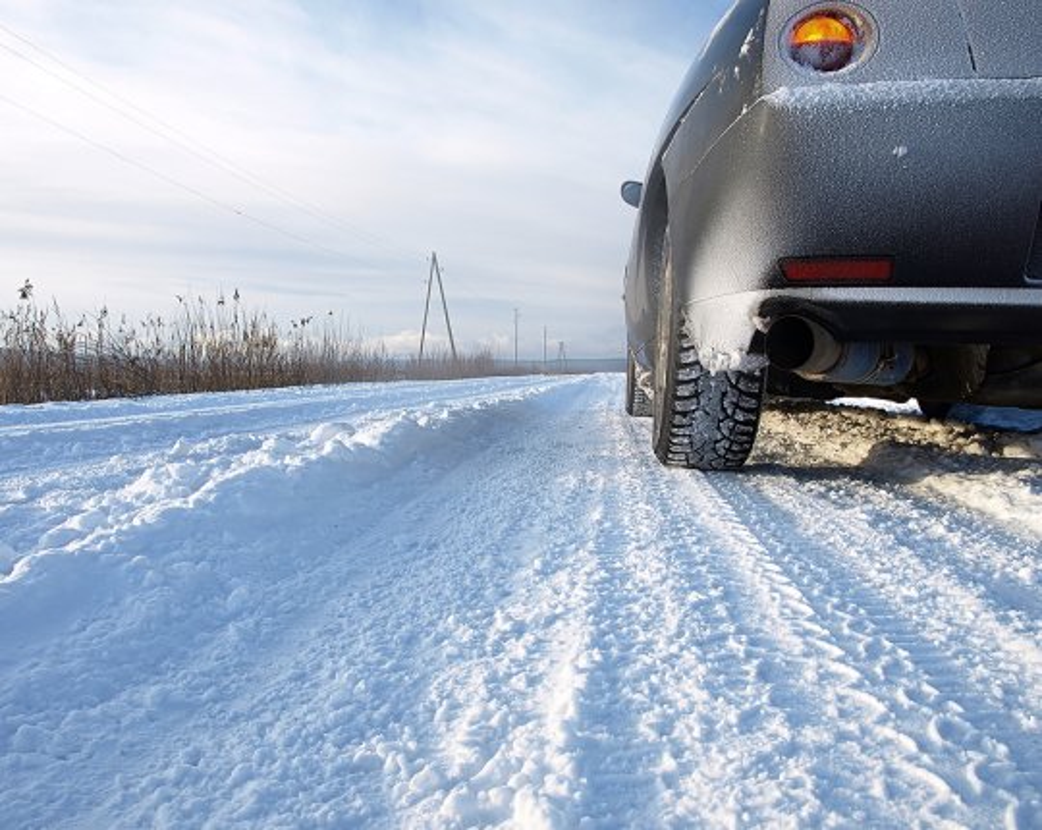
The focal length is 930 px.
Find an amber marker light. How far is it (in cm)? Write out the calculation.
Position in the image: (824, 41)
Edges: (790, 47), (859, 35)
Span in the image = sqrt((859 - 790)^2 + (47 - 35)^2) = 70 px
Physical span ≈ 9.8 cm
Depth = focal length * physical span / span in the image = 930 * 9.8 / 70 = 130.2 cm
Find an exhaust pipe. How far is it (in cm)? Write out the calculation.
Position in the image: (834, 356)
Edges: (767, 340), (909, 371)
Span in the image = sqrt((909 - 767)^2 + (371 - 340)^2) = 145 px
Physical span ≈ 26.0 cm
Depth = focal length * physical span / span in the image = 930 * 26.0 / 145 = 166.8 cm
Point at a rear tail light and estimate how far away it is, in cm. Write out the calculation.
Position in the image: (838, 269)
Edges: (782, 271), (892, 269)
Span in the image = sqrt((892 - 782)^2 + (271 - 269)^2) = 110 px
Physical span ≈ 15.8 cm
Depth = focal length * physical span / span in the image = 930 * 15.8 / 110 = 133.6 cm
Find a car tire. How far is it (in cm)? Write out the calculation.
Position in the image: (697, 394)
Edges: (666, 232), (722, 468)
Span in the image = sqrt((722 - 666)^2 + (468 - 232)^2) = 243 px
Physical span ≈ 44.8 cm
Depth = focal length * physical span / span in the image = 930 * 44.8 / 243 = 171.5 cm
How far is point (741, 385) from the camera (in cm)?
164.9
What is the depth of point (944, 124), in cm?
124.3
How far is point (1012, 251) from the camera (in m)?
1.258
